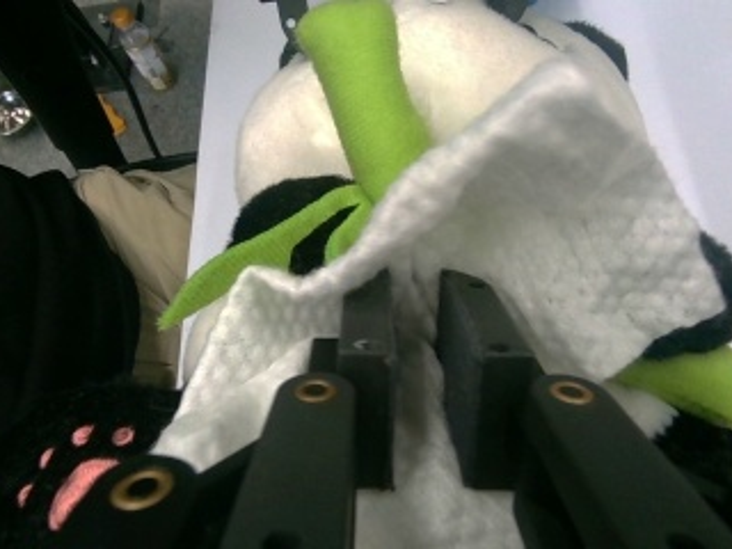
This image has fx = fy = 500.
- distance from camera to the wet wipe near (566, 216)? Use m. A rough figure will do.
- 0.09m.
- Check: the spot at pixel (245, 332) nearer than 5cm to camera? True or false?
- False.
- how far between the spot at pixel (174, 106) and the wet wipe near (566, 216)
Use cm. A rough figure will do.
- 125cm.
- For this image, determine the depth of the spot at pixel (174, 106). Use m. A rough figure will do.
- 1.18m.
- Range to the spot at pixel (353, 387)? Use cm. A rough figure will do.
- 7cm.
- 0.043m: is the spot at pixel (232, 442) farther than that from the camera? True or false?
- True.
